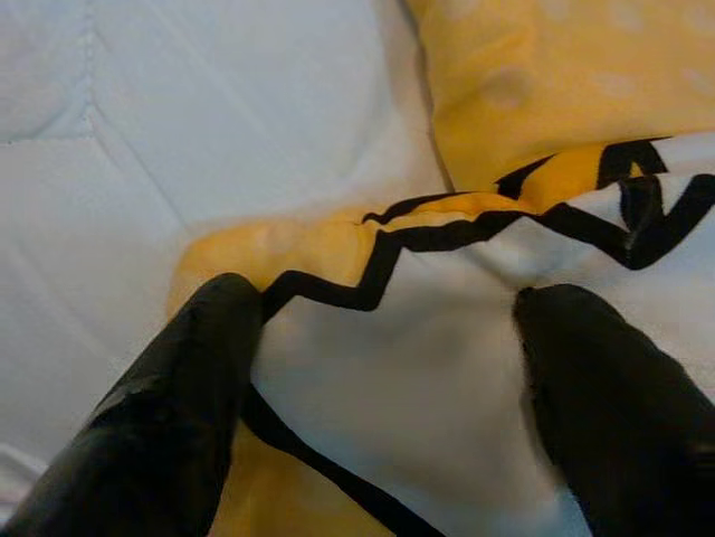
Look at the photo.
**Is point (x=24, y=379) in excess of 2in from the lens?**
Yes

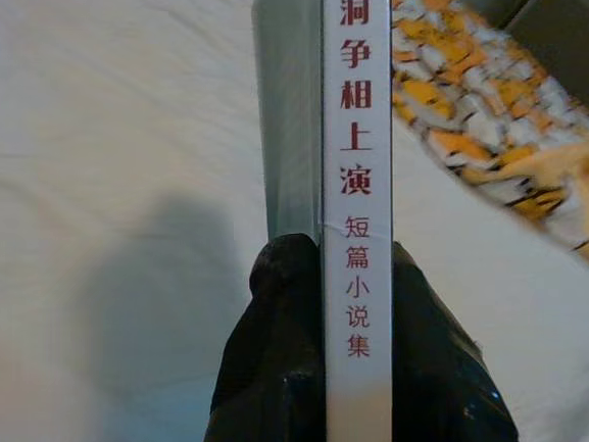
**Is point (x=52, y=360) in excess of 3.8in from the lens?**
Yes

